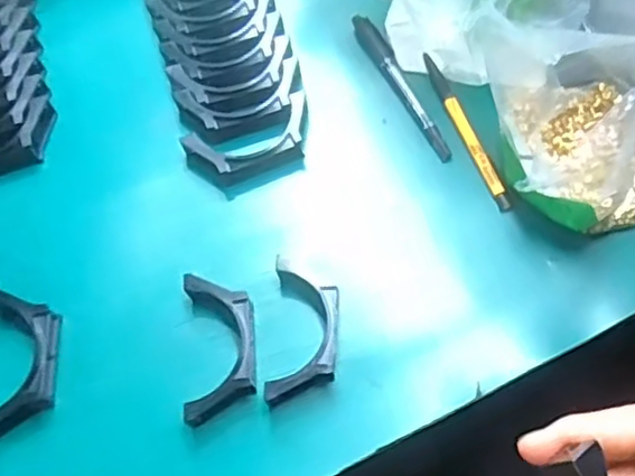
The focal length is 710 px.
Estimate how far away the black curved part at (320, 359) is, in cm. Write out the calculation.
Edges: (286, 261), (271, 408)
Real size across the line of sight ~ 9.3 cm
Apparent size = sqrt((286 - 271)**2 + (408 - 261)**2) = 148 px
Depth = focal length * real size / apparent size = 710 * 9.3 / 148 = 44.6 cm
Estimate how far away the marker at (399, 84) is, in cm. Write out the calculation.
Edges: (353, 16), (450, 156)
Real size across the line of sight ~ 12.7 cm
Apparent size = sqrt((450 - 353)**2 + (156 - 16)**2) = 170 px
Depth = focal length * real size / apparent size = 710 * 12.7 / 170 = 53.0 cm
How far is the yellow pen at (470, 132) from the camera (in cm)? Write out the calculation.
Edges: (423, 53), (509, 210)
Real size across the line of sight ~ 13.0 cm
Apparent size = sqrt((509 - 423)**2 + (210 - 53)**2) = 179 px
Depth = focal length * real size / apparent size = 710 * 13.0 / 179 = 51.6 cm
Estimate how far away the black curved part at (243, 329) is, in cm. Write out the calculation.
Edges: (195, 275), (195, 427)
Real size across the line of sight ~ 9.5 cm
Apparent size = 427 - 275 = 152 px
Depth = focal length * real size / apparent size = 710 * 9.5 / 152 = 44.4 cm
